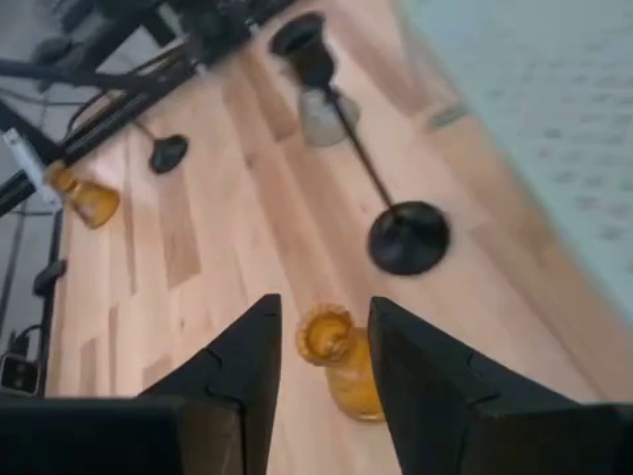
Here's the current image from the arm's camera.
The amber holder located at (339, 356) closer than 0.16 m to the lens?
no
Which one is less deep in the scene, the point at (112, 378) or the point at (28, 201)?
the point at (112, 378)
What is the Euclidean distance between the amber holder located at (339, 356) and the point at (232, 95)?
0.474 m
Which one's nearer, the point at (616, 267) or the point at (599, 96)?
the point at (616, 267)
